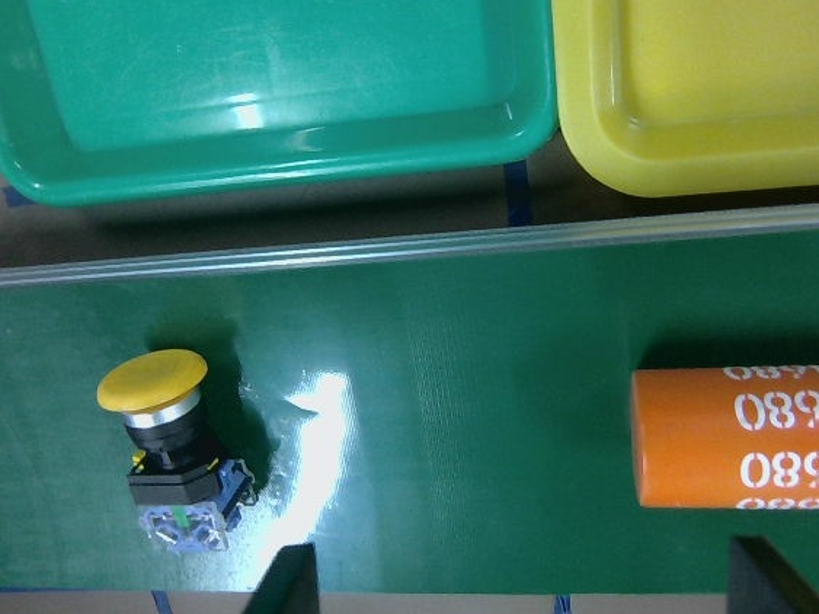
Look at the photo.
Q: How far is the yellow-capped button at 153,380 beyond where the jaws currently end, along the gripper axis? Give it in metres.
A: Approx. 0.090 m.
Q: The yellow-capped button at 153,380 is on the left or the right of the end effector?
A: Hmm, left.
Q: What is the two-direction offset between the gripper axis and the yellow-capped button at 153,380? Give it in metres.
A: It's 0.127 m left and 0.023 m up in the gripper's frame.
